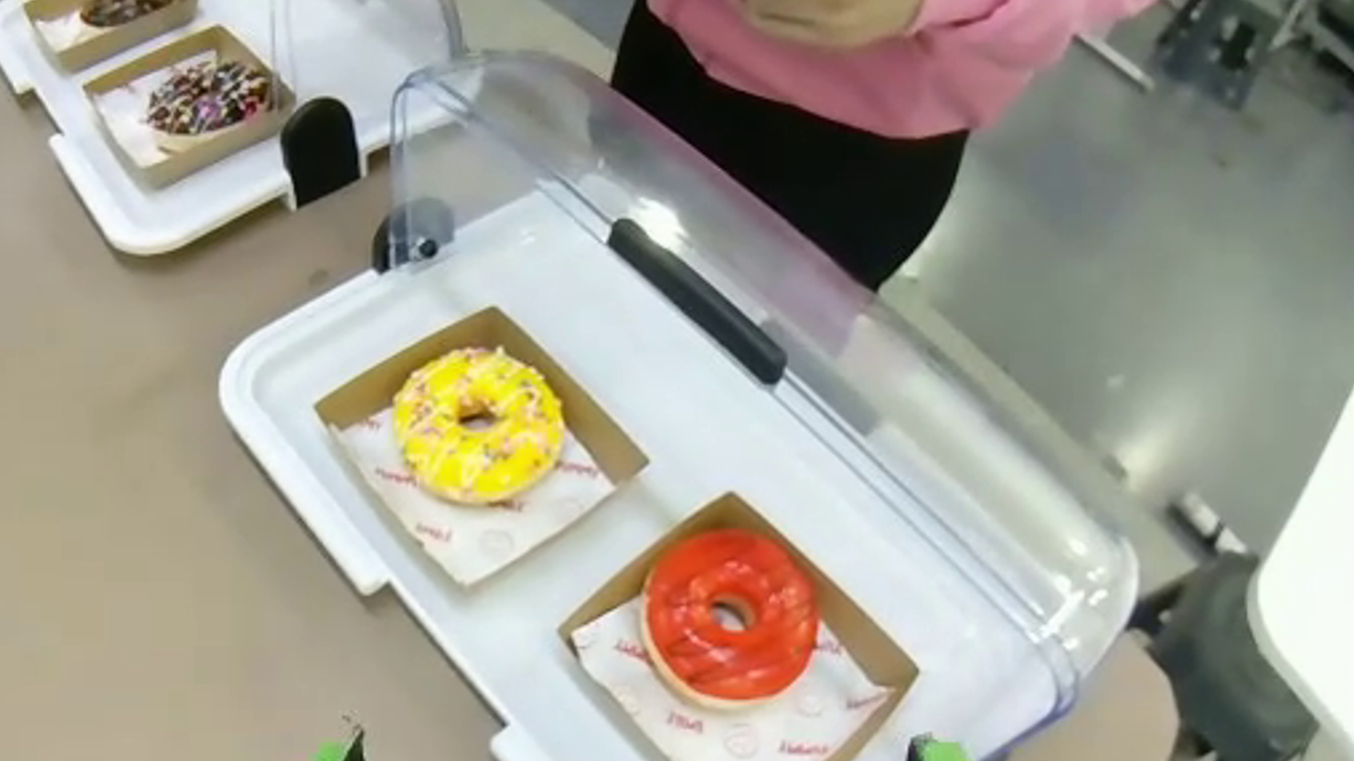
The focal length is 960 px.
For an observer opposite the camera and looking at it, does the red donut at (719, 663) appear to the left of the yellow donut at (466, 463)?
yes

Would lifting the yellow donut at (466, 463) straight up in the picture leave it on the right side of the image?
no

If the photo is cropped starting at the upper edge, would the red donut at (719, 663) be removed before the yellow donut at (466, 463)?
no

